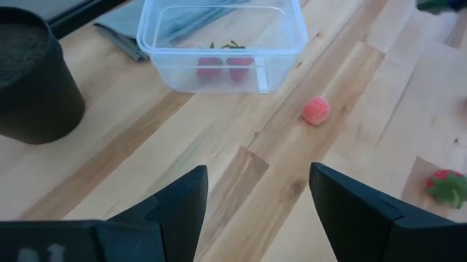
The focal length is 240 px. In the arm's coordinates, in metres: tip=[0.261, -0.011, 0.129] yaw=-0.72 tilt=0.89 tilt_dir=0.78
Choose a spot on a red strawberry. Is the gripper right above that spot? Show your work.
Red strawberry: at (440, 175)
Spot straight below the gripper: (233, 226)
Error right in the image ≈ 0.212 m
Error up in the image ≈ 0.048 m
Image right, in the arm's axes = (cos(yaw), sin(yaw)) = (cos(-0.72), sin(-0.72)) = (0.752, -0.659)
Image up, in the arm's axes = (-sin(yaw), cos(yaw)) = (0.659, 0.752)
Move = error right × image right + error up × image up = 0.212 × (0.752, -0.659) + 0.048 × (0.659, 0.752) = (0.191, -0.104) m
New position = tip + move = (0.261, -0.011) + (0.191, -0.104) = (0.452, -0.115) m
Distance to move = √(0.191² + (-0.104)²) = 0.217 m
Lined up (within 0.02 m)? 0.217 ≥ 0.02, so no
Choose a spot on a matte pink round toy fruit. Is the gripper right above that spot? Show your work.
Matte pink round toy fruit: at (317, 108)
Spot straight below the gripper: (233, 226)
Error right in the image ≈ 0.096 m
Error up in the image ≈ 0.128 m
Image right, in the arm's axes = (cos(yaw), sin(yaw)) = (cos(-0.72), sin(-0.72)) = (0.752, -0.659)
Image up, in the arm's axes = (-sin(yaw), cos(yaw)) = (0.659, 0.752)
Move = error right × image right + error up × image up = 0.096 × (0.752, -0.659) + 0.128 × (0.659, 0.752) = (0.157, 0.033) m
New position = tip + move = (0.261, -0.011) + (0.157, 0.033) = (0.418, 0.022) m
Distance to move = √(0.157² + 0.033²) = 0.160 m
Lined up (within 0.02 m)? 0.160 ≥ 0.02, so no
